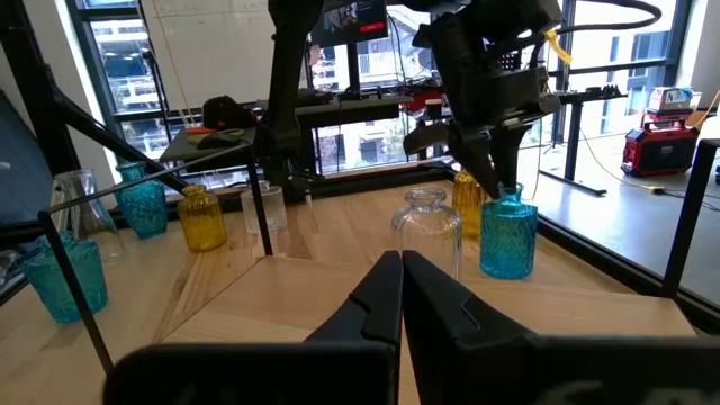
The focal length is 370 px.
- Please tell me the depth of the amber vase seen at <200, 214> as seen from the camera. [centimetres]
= 56.3
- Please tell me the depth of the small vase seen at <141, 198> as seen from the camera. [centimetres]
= 61.6
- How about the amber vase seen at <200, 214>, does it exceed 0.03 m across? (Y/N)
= Y
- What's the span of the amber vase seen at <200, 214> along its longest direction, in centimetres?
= 10.3
